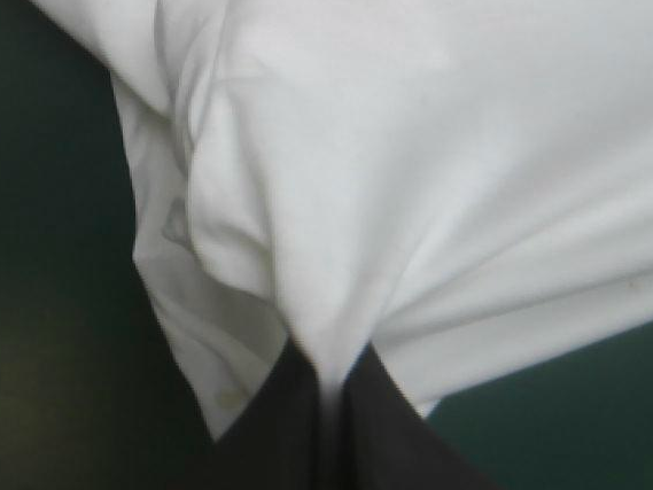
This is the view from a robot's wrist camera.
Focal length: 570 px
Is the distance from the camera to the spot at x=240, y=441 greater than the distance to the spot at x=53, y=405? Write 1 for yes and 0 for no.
0
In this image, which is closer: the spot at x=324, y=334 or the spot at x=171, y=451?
the spot at x=324, y=334
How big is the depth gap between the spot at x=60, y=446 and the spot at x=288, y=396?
~9.4cm
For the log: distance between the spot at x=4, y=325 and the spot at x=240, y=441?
~13.9cm
